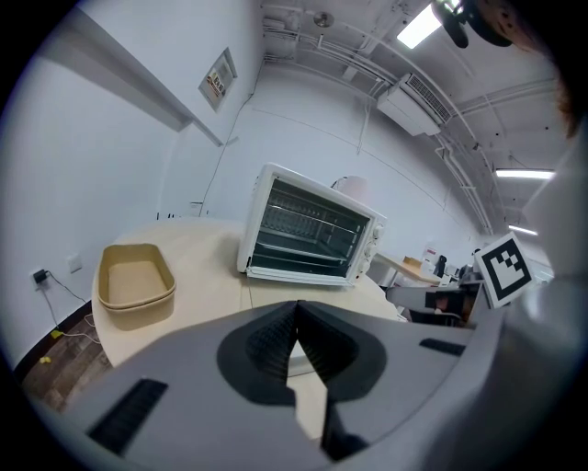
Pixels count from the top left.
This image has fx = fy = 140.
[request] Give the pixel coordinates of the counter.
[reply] (208, 276)
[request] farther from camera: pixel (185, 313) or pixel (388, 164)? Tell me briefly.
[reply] Of the pair pixel (185, 313) and pixel (388, 164), the one farther out is pixel (388, 164).
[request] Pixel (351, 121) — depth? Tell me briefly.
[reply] Looking through the camera, pixel (351, 121) is about 1637 millimetres away.
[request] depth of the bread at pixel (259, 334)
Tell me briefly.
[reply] The camera can't see the bread from here.
